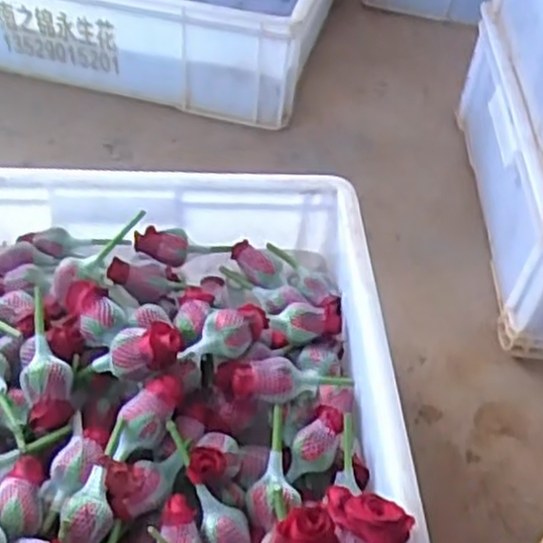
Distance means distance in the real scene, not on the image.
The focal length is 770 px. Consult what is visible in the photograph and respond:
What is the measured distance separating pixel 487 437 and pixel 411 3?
0.738 meters

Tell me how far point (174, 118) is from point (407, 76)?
356 millimetres

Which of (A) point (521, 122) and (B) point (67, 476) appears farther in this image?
(A) point (521, 122)

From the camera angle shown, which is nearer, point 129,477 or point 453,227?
point 129,477

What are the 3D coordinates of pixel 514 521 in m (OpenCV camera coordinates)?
(0.195, 0.201, 0.643)

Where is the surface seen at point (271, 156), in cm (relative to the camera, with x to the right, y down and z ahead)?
(0.0, -14.3, 95.0)

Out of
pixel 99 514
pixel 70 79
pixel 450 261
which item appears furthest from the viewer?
pixel 70 79

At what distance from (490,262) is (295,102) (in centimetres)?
32.1

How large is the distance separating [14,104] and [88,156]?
0.472 ft

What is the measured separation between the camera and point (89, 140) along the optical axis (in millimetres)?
942

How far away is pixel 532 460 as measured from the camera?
27.18 inches

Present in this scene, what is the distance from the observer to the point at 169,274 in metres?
0.665

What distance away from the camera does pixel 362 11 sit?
1186 millimetres

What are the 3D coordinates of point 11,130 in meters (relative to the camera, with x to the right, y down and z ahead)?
(-0.324, -0.176, 0.935)

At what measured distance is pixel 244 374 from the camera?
1.837 feet

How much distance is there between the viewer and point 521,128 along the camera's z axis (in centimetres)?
77.6

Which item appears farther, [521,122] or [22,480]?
[521,122]

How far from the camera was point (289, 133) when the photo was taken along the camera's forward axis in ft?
3.154

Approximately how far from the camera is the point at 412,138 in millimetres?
1016

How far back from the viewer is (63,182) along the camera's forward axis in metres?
0.654

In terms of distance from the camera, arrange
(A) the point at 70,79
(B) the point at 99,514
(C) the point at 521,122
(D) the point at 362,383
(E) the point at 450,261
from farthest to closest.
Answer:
(A) the point at 70,79
(E) the point at 450,261
(C) the point at 521,122
(D) the point at 362,383
(B) the point at 99,514

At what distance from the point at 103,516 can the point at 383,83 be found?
787 millimetres

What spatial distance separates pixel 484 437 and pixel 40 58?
0.706 m
